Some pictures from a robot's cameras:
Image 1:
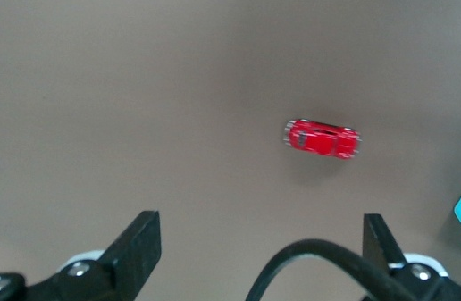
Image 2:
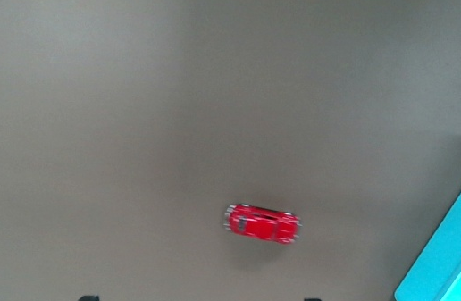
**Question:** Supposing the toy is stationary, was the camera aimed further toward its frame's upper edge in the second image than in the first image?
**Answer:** yes

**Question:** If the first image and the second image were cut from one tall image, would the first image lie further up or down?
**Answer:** down

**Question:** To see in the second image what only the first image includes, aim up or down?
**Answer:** down

